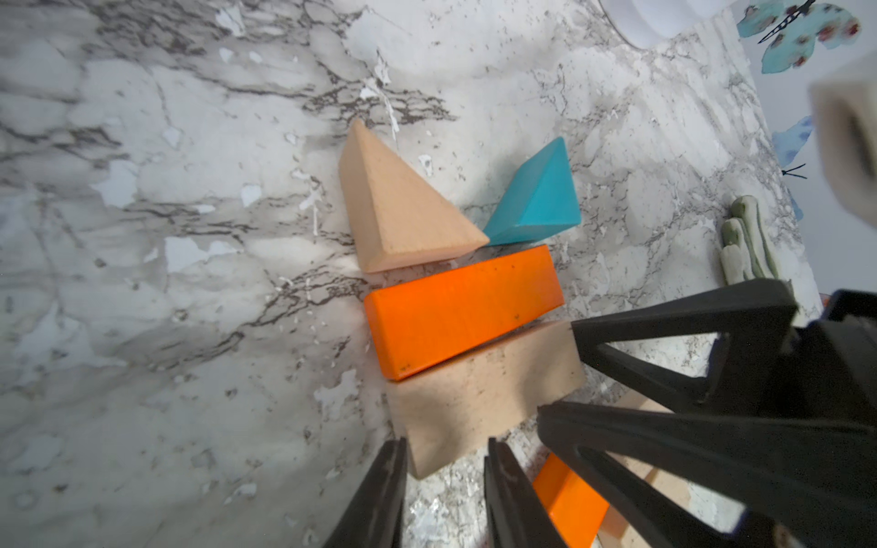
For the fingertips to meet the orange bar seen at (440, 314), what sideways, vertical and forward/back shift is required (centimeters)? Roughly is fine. Move 0 cm to the left, 3 cm up and 3 cm forward.
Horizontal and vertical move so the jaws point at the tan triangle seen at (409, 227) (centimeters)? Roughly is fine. Needs 1 cm to the left and 6 cm up to point at the tan triangle seen at (409, 227).
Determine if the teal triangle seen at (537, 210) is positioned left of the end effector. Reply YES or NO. NO.
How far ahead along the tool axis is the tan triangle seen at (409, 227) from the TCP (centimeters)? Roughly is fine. Roughly 3 cm.
